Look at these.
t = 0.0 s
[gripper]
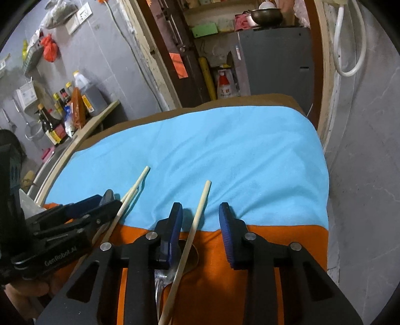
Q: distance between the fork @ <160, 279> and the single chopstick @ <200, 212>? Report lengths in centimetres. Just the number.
6.9
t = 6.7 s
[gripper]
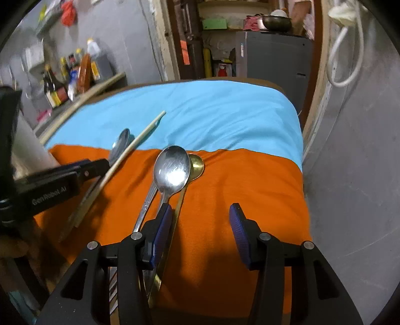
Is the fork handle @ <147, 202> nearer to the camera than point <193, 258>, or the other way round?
point <193, 258>
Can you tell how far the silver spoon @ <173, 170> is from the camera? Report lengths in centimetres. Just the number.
14.4
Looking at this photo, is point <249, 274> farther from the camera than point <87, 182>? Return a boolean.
false
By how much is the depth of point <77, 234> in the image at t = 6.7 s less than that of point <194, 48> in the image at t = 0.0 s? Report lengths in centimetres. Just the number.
96.8
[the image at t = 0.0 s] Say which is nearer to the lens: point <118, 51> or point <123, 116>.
point <118, 51>
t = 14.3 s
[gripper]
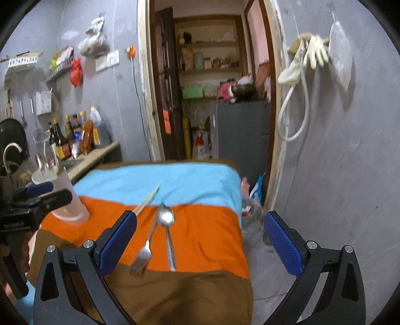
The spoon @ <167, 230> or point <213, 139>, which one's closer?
spoon @ <167, 230>
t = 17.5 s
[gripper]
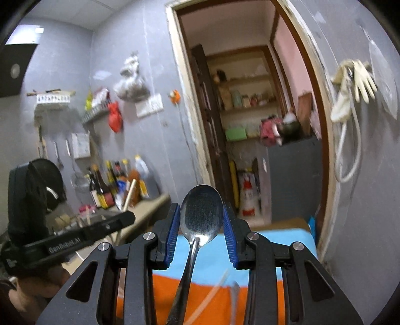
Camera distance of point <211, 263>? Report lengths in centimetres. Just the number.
30.8
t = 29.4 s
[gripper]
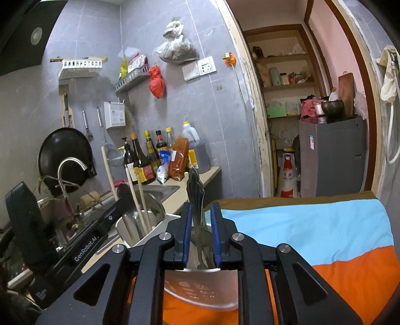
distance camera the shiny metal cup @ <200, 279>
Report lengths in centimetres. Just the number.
11.4
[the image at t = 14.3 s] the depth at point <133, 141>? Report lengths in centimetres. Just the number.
84.0
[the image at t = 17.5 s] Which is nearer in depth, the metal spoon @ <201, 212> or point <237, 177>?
metal spoon @ <201, 212>
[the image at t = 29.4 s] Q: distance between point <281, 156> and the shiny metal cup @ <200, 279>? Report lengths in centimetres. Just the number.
184.8
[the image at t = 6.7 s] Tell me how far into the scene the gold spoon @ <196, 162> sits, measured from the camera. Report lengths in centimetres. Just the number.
15.4
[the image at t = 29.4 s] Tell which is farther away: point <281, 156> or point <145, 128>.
point <281, 156>
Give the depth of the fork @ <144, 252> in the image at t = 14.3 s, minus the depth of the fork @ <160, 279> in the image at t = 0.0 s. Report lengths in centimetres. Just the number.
11.9
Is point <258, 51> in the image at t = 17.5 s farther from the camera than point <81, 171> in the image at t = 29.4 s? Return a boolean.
true
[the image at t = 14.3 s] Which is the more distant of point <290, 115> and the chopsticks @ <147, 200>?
point <290, 115>
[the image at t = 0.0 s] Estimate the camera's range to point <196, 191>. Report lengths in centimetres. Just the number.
14.1
